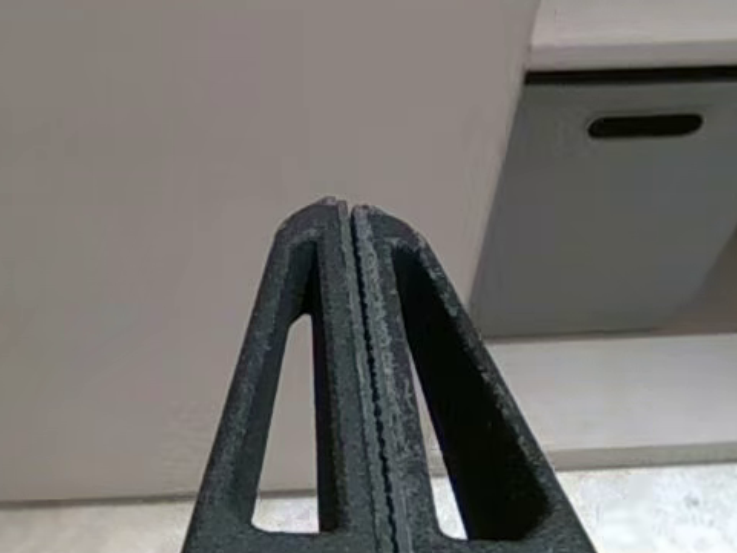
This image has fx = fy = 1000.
The camera is separated from point (114, 28) by 43.0 centimeters.
Straight-line distance, point (664, 199) to point (581, 455): 22.5 centimeters.
Depth-wise, of point (581, 455) and point (54, 342), the nearer is point (54, 342).
The range from the camera to point (155, 143) is 48.5 centimeters.
